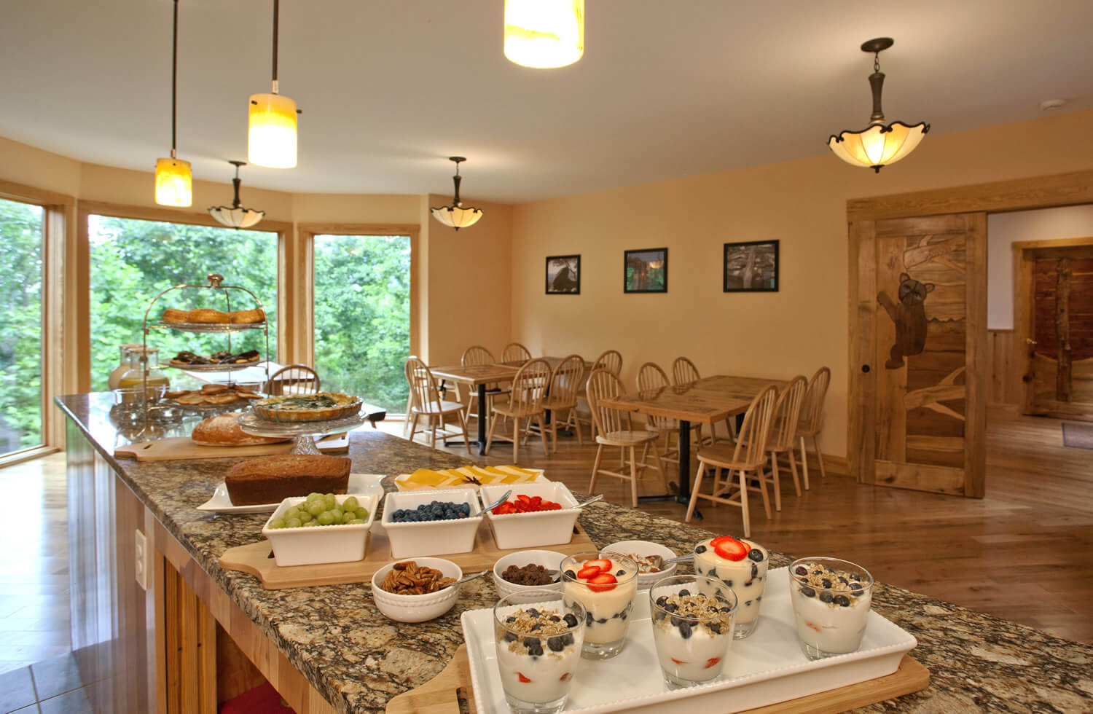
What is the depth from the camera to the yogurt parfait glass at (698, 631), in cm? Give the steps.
Edge pixels: (689, 574), (689, 686)
Real size parallel to the image plane ~ 13.1 cm
Size in the image = 686 - 574 = 112 px
Focal length ~ 620 px
Depth = focal length * real size / size in the image = 620 * 13.1 / 112 = 72.5 cm
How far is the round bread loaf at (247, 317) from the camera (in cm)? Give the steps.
Edge pixels: (229, 319), (265, 315)
Real size parallel to the image plane ~ 13.7 cm
Size in the image = sqrt((265 - 229)**2 + (319 - 315)**2) = 36 px
Depth = focal length * real size / size in the image = 620 * 13.7 / 36 = 235.9 cm
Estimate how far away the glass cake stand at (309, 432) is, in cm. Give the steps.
Edge pixels: (238, 424), (362, 423)
Real size parallel to the image plane ~ 33.0 cm
Size in the image = sqrt((362 - 238)**2 + (424 - 423)**2) = 124 px
Depth = focal length * real size / size in the image = 620 * 33.0 / 124 = 165.0 cm
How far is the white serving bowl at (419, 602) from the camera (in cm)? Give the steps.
Edge pixels: (371, 589), (460, 589)
Real size parallel to the image plane ~ 13.2 cm
Size in the image = 460 - 371 = 89 px
Depth = focal length * real size / size in the image = 620 * 13.2 / 89 = 92.0 cm
